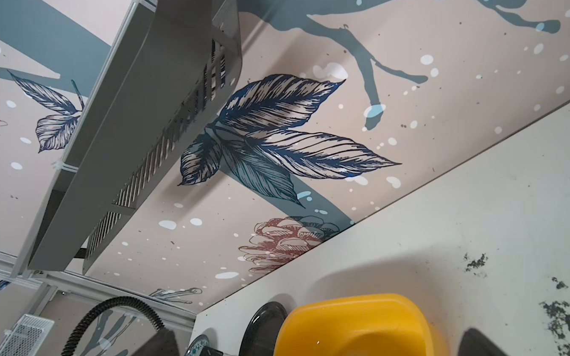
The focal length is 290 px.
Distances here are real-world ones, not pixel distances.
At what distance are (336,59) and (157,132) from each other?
0.22 meters

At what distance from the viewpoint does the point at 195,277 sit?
75.4cm

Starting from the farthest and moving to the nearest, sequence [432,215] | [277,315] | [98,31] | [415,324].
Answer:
1. [277,315]
2. [432,215]
3. [98,31]
4. [415,324]

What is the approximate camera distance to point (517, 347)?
25.3 cm

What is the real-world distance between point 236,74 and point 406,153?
1.020ft

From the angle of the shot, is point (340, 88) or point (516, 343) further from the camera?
point (340, 88)

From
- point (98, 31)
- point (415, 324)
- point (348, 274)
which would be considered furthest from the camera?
point (348, 274)

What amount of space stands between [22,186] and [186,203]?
11.08 inches

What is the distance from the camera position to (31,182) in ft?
1.83

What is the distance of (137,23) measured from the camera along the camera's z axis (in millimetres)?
288

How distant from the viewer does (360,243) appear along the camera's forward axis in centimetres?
48.6

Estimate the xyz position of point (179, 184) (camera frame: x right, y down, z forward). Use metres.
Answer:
(-0.184, 0.011, 0.533)

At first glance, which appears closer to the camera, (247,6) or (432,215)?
(247,6)

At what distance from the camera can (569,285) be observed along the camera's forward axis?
243mm

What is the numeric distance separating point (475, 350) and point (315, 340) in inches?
15.81

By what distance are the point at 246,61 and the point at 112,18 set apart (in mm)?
151

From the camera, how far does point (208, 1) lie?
0.740ft

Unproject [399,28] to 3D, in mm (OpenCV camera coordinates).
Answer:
(132, -159, 313)

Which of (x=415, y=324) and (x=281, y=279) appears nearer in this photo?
(x=415, y=324)

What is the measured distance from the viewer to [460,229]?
35.3cm

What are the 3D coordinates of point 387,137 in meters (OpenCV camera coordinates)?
(0.155, -0.057, 0.413)

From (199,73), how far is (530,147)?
1.289 feet

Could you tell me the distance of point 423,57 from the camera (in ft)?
1.08
